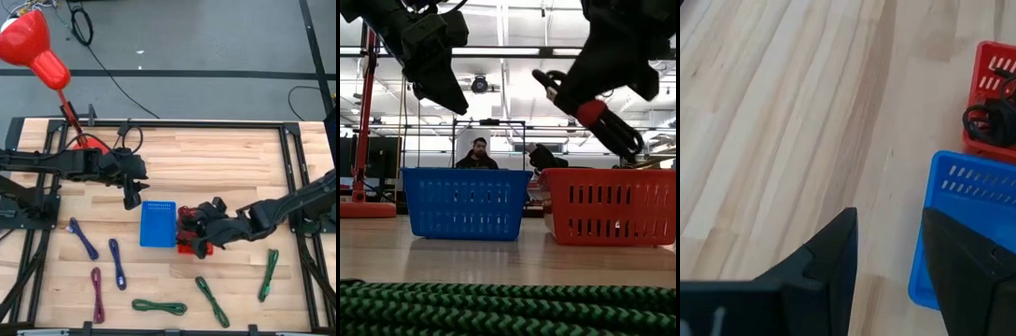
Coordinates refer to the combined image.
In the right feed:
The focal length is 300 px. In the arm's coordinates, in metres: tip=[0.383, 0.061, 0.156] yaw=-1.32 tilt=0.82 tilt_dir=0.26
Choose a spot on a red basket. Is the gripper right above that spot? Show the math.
Red basket: pixel (1002, 65)
Going straight down, the gripper lands at: (879, 281)
Gap right in the image ≈ 0.120 m
Gap up in the image ≈ 0.189 m
Image right, in the arm's axes = (cos(yaw), sin(yaw)) = (cos(-1.32), sin(-1.32)) = (0.248, -0.969)
Image up, in the arm's axes = (-sin(yaw), cos(yaw)) = (0.969, 0.248)
Move = gap right × image right + gap up × image up = 0.120 × (0.248, -0.969) + 0.189 × (0.969, 0.248) = (0.213, -0.069) m
Goal = tip + move = (0.383, 0.061) + (0.213, -0.069) = (0.596, -0.008) m
Distance to move = √(0.213² + (-0.069)²) = 0.224 m
Lined up (within 0.02 m)? 0.224 ≥ 0.02, so no
